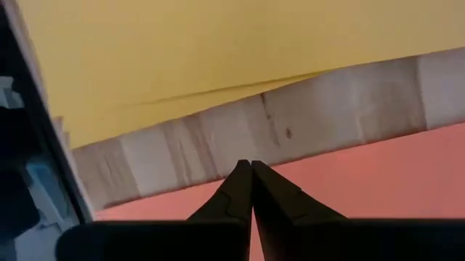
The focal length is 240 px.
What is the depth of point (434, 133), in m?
0.113
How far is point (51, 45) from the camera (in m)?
0.151
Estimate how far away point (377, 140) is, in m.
0.121
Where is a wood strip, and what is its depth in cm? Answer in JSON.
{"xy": [291, 124], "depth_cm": 12.9}
